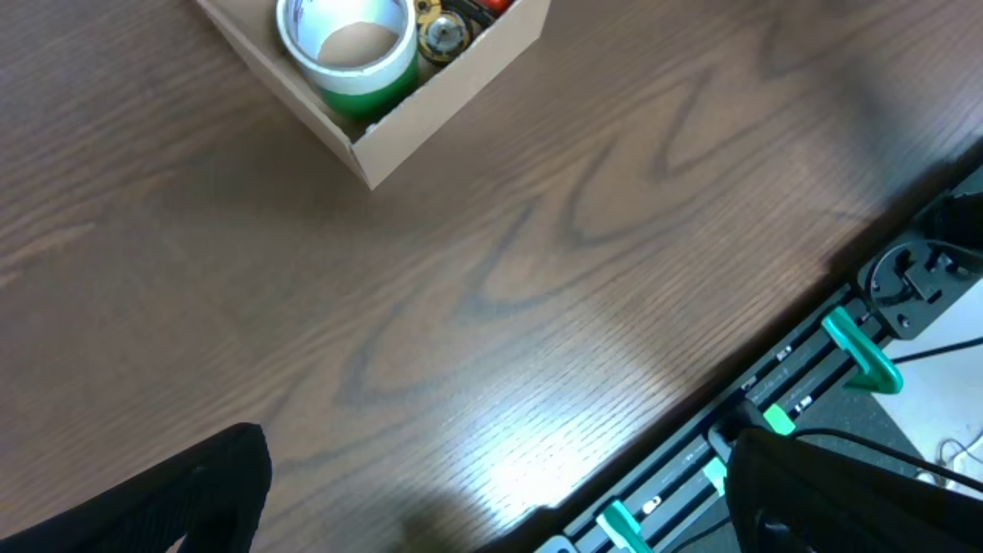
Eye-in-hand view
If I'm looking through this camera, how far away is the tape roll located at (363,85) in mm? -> 330
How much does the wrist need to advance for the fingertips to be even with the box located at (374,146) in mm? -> 259
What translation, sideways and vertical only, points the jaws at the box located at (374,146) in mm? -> 79 left, 6 up
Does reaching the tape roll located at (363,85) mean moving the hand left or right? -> left
